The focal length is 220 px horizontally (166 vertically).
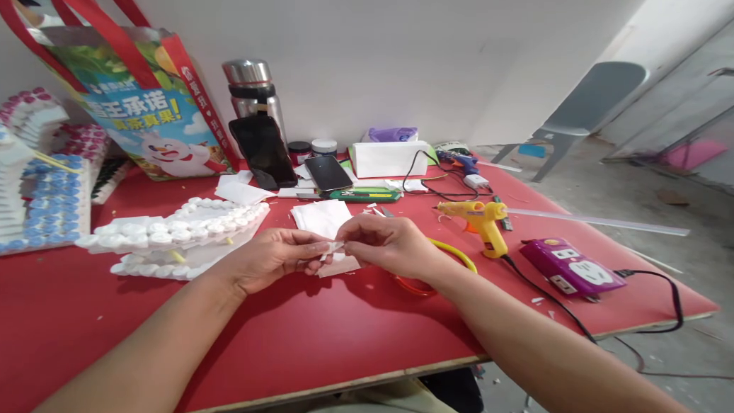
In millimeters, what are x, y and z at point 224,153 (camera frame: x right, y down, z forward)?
(-291, -141, 422)

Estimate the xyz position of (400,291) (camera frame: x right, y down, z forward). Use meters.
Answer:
(0.040, 0.145, 0.276)

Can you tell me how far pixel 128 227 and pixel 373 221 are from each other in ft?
0.90

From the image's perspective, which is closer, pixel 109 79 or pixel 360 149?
pixel 109 79

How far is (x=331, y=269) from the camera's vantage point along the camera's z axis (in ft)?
0.93

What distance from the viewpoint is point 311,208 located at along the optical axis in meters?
0.37

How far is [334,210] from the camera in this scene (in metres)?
0.38

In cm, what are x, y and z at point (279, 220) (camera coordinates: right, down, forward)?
(-15.5, 3.4, 36.5)

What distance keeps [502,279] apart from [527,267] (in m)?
0.06

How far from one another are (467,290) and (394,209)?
0.23 metres

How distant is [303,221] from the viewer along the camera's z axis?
13.52 inches

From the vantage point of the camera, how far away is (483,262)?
1.101 ft

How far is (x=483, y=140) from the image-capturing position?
0.70 metres

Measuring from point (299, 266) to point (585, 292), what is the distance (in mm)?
350

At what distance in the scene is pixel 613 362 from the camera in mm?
197

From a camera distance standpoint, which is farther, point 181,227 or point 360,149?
point 360,149

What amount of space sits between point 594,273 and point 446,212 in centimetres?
19.8

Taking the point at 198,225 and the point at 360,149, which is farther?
the point at 360,149

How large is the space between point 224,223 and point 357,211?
218mm

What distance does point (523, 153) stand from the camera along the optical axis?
2.44 metres

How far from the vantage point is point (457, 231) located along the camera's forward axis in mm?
388
